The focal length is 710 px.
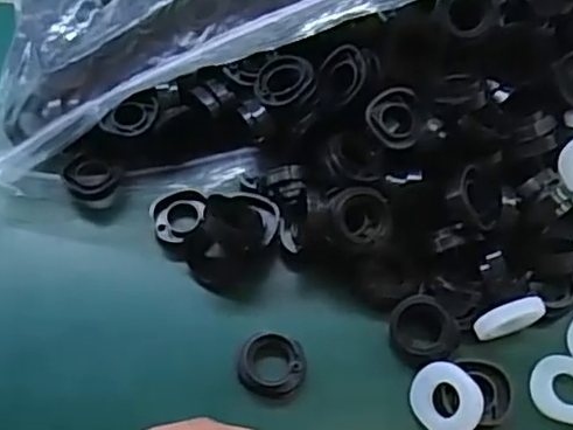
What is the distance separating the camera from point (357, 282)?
0.956 ft

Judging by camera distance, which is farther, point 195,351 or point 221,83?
point 221,83

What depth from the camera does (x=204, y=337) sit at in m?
0.286

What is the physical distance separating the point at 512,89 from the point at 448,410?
13.6 centimetres

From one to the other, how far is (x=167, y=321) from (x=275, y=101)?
0.101 meters

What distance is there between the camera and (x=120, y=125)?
31.1 centimetres

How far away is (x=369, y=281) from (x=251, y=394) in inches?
2.57

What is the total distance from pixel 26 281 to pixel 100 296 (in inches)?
1.28

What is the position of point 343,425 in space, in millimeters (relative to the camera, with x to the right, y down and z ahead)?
(22, 82, 279)

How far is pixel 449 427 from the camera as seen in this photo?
0.264 metres

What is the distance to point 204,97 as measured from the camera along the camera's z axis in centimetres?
30.8

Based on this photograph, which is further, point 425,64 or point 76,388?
point 425,64

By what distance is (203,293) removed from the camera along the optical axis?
11.58 inches

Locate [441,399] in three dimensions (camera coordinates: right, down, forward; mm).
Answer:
(58, 69, 270)

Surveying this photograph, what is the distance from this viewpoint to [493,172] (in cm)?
29.2

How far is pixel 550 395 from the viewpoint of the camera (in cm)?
27.7

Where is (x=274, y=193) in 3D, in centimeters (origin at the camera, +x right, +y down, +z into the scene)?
(-0.5, -0.9, 29.7)

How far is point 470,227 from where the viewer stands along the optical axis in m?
0.284

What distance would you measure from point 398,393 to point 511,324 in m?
0.051

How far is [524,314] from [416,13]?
131 mm
